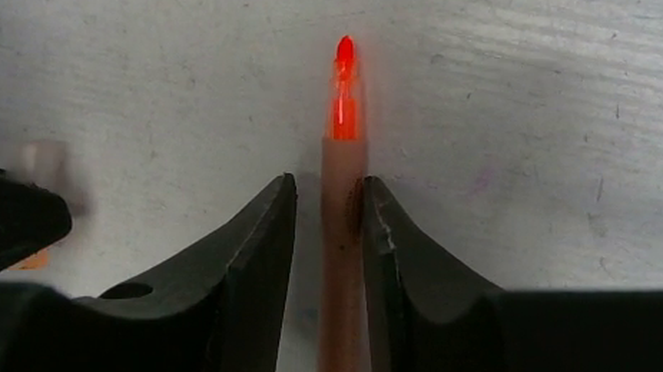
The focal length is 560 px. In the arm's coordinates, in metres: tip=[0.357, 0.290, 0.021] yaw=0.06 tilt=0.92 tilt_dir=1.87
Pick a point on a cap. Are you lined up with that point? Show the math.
Cap: pixel (40, 163)
Where the gripper would land if it went straight down: (327, 192)
Gap right in the image ≈ -0.101 m
Gap up in the image ≈ 0.004 m
Image right, in the arm's axes = (cos(yaw), sin(yaw)) = (cos(0.06), sin(0.06)) = (0.998, 0.060)
Image up, in the arm's axes = (-sin(yaw), cos(yaw)) = (-0.060, 0.998)
Move = gap right × image right + gap up × image up = -0.101 × (0.998, 0.060) + 0.004 × (-0.060, 0.998) = (-0.101, -0.002) m
New position = tip + move = (0.357, 0.290) + (-0.101, -0.002) = (0.256, 0.288) m
Length of the move = √((-0.101)² + (-0.002)²) = 0.101 m
Lined up (within 0.02 m)? 0.101 ≥ 0.02, so no
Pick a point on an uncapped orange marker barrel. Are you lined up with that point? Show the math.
Uncapped orange marker barrel: pixel (342, 209)
Where the gripper would land if it went straight down: (327, 192)
Gap right in the image ≈ 0.005 m
Gap up in the image ≈ -0.004 m
Image right, in the arm's axes = (cos(yaw), sin(yaw)) = (cos(0.06), sin(0.06)) = (0.998, 0.060)
Image up, in the arm's axes = (-sin(yaw), cos(yaw)) = (-0.060, 0.998)
Move = gap right × image right + gap up × image up = 0.005 × (0.998, 0.060) + (-0.004) × (-0.060, 0.998) = (0.005, -0.004) m
New position = tip + move = (0.357, 0.290) + (0.005, -0.004) = (0.362, 0.286) m
Length of the move = √(0.005² + (-0.004)²) = 0.006 m
Lined up (within 0.02 m)? 0.006 < 0.02, so yes
